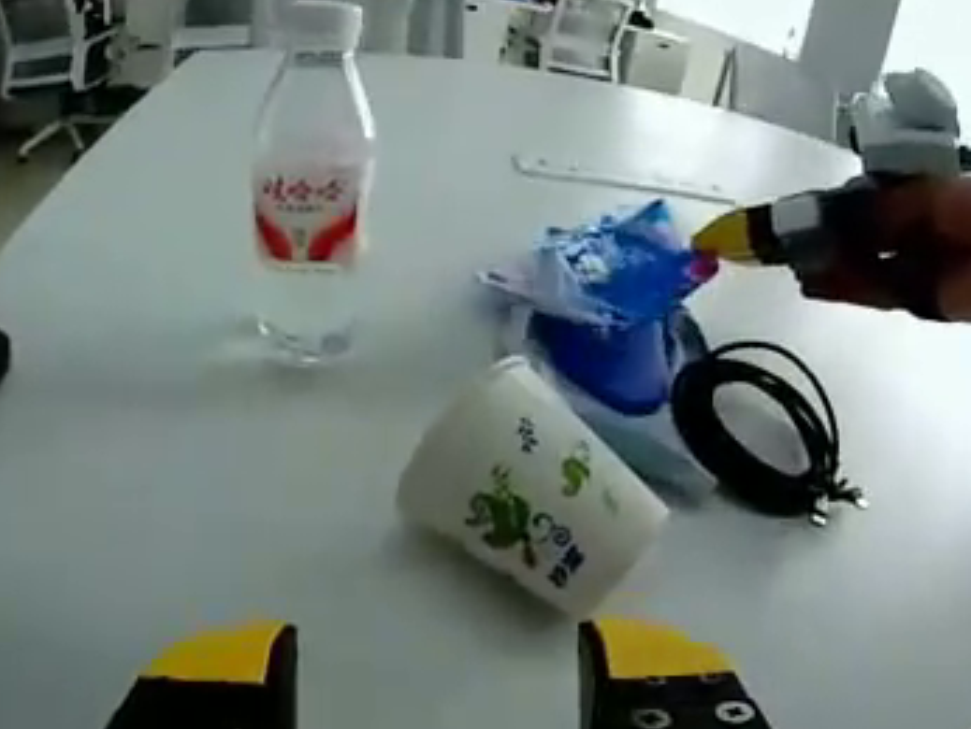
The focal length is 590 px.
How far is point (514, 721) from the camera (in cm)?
17.3
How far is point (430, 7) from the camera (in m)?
1.031
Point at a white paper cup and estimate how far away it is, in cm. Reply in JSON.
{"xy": [512, 478], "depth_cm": 18.9}
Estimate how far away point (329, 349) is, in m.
0.294
